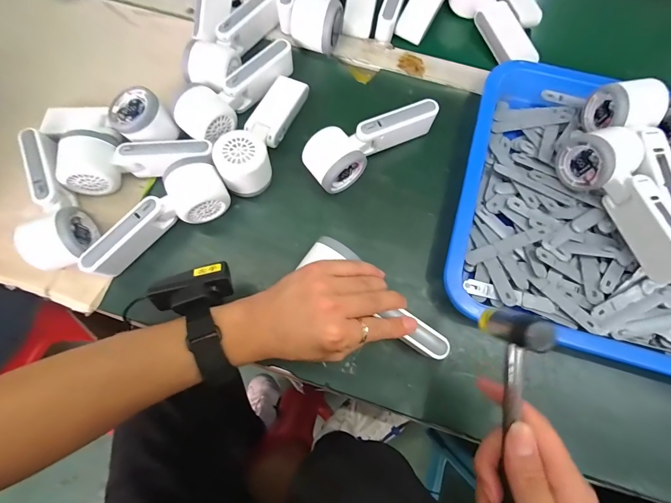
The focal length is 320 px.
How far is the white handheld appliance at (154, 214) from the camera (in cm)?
35.8
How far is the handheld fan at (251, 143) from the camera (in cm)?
38.8
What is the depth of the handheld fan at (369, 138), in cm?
38.1
